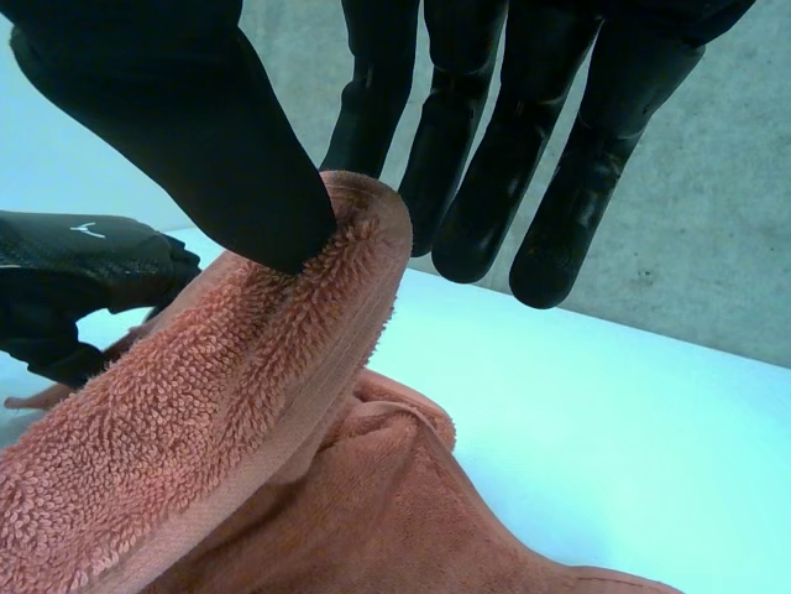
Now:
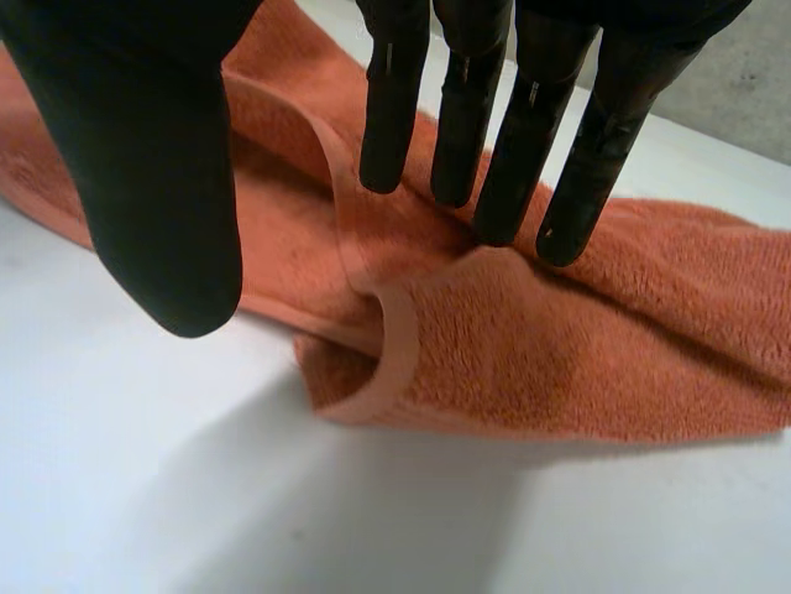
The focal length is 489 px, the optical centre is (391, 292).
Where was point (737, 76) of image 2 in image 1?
[634, 273]
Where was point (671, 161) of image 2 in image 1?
[599, 368]
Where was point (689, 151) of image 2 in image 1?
[612, 350]
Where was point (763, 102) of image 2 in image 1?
[664, 293]
